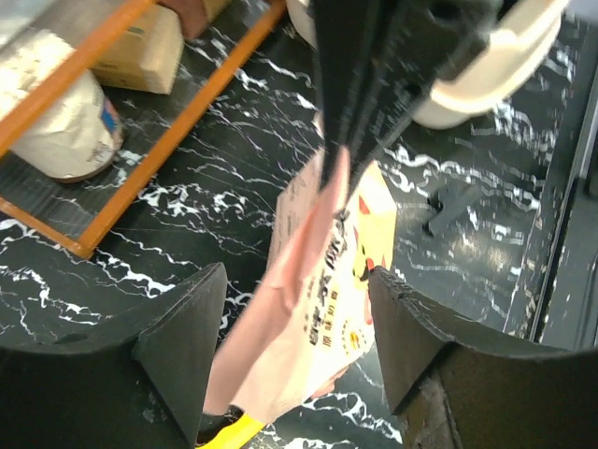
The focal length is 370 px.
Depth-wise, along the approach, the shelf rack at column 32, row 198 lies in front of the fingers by 233 mm.
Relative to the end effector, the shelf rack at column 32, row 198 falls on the left.
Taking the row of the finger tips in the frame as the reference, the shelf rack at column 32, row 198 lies above it.
